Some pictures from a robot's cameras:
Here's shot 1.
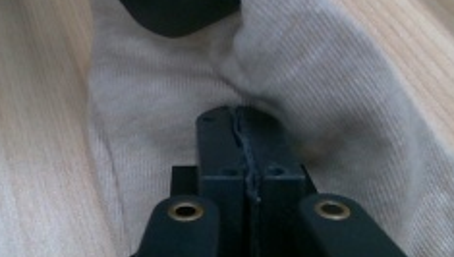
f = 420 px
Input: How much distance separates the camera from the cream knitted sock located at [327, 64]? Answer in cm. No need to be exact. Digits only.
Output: 7
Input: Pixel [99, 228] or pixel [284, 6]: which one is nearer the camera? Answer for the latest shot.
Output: pixel [284, 6]
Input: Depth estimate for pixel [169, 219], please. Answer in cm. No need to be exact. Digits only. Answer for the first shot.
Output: 6
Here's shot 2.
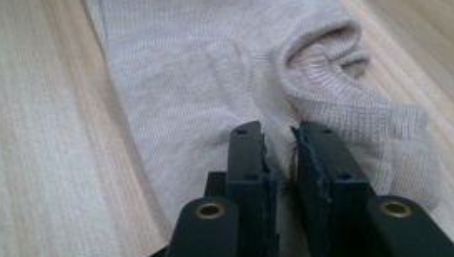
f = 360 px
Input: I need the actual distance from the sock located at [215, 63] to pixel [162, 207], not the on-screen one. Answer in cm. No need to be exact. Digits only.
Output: 5
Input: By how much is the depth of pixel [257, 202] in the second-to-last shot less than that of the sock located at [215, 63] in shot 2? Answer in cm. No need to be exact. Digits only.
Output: 4
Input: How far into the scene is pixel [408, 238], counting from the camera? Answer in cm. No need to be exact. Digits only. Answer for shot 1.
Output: 9
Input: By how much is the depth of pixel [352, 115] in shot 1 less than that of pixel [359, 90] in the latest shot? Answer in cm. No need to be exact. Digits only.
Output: 3
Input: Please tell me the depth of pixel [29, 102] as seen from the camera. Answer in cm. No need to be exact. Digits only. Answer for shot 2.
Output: 13
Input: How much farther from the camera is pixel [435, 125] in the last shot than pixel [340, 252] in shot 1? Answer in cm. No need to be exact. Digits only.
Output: 6
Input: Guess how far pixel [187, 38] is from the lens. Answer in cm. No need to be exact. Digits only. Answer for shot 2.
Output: 13
